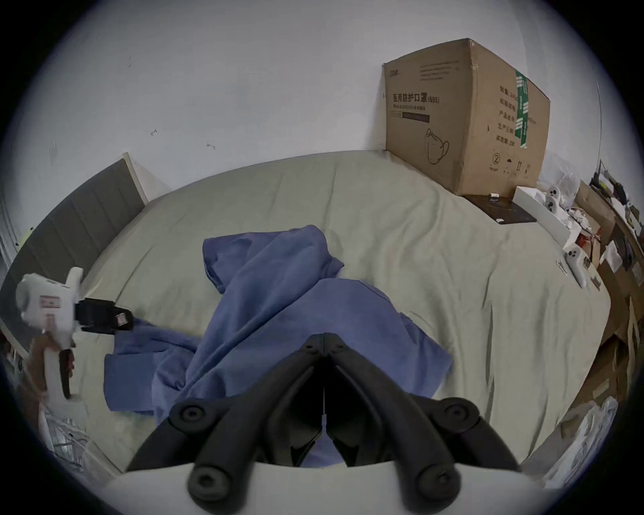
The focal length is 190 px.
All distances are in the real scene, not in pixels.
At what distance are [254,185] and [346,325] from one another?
1.956 feet

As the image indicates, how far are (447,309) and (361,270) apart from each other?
0.14 meters

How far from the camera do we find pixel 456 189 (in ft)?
1.54

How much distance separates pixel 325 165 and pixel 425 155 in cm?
38.9

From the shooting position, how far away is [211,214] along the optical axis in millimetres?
492

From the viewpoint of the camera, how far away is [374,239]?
0.33 meters

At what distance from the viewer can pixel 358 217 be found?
1.288 ft

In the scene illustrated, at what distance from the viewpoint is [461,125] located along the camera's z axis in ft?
1.17

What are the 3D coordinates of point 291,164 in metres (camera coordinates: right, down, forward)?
(-0.131, -0.411, 0.766)

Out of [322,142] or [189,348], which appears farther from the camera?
[322,142]

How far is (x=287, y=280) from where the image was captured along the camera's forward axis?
231 millimetres

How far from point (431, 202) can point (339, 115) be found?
0.69 m

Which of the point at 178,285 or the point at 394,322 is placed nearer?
the point at 394,322

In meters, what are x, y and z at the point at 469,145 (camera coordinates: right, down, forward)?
(0.413, -0.314, 0.366)

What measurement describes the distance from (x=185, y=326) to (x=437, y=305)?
366mm

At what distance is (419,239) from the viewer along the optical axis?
1.064ft

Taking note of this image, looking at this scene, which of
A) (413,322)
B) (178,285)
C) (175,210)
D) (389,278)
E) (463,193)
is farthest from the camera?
(175,210)

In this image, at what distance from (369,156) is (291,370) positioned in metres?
0.89

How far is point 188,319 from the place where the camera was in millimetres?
239

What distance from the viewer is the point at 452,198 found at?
1.449 ft

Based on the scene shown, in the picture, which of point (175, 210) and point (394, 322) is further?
point (175, 210)

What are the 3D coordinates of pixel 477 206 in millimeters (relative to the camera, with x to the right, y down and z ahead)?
(451, -150, 419)

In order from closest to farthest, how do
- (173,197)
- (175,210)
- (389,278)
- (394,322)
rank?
(394,322)
(389,278)
(175,210)
(173,197)
